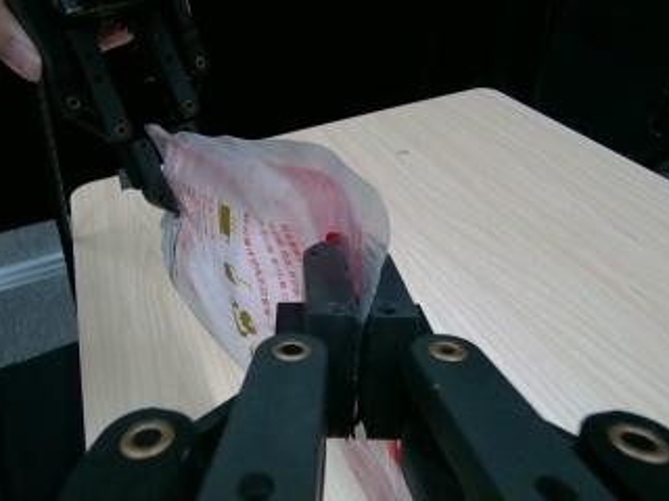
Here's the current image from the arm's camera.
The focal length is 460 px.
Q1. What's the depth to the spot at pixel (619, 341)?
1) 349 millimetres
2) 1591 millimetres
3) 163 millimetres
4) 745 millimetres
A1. 1

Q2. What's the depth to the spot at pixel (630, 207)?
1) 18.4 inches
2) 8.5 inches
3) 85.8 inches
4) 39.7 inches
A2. 1

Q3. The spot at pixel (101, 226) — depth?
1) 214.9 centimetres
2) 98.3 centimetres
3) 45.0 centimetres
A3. 3

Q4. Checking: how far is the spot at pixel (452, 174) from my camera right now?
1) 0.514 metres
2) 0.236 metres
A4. 1

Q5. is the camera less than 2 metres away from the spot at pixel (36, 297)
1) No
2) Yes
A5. 2

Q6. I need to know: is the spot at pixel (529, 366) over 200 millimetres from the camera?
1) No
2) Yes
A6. 2

